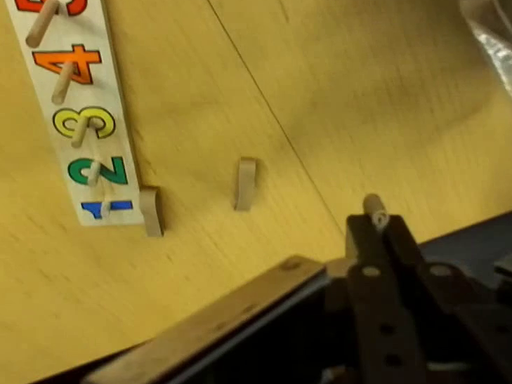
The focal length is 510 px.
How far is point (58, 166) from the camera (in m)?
0.394
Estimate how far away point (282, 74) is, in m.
0.358
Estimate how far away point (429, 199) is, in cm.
46.0
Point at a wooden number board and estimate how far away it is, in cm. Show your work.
Position in the image: (87, 93)
Endpoints: (41, 105), (120, 84)
Size in the image = sqrt((120 - 41)**2 + (105 - 84)**2) = 82 px
Real size ~ 5.6 cm
Depth = focal length * real size / size in the image = 510 * 5.6 / 82 = 34.8 cm
